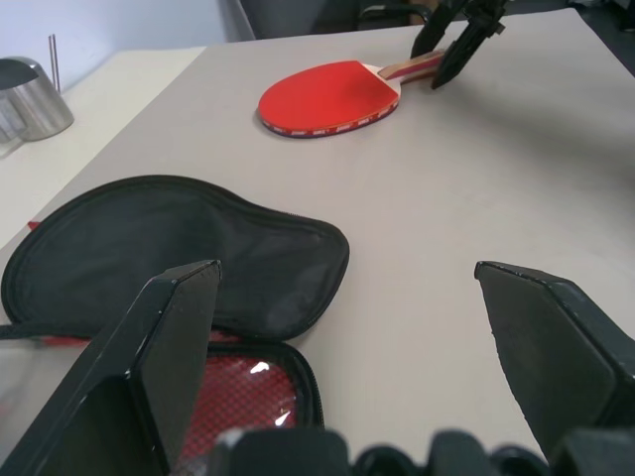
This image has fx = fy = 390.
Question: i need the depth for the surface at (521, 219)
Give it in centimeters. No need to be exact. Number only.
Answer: 27

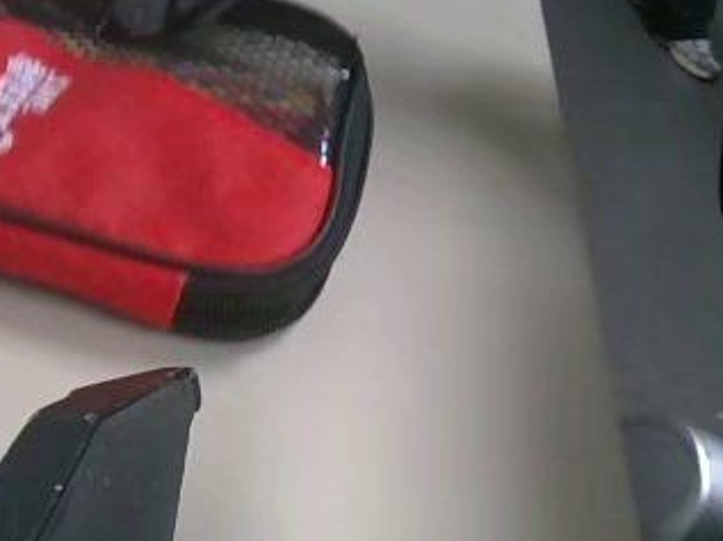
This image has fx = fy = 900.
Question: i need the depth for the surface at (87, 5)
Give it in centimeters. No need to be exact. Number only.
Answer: 26

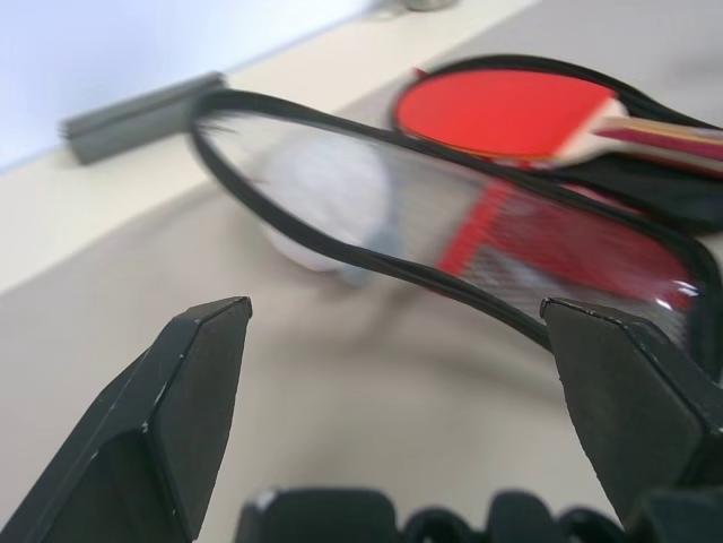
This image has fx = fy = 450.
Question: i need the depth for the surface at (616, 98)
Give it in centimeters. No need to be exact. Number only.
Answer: 30

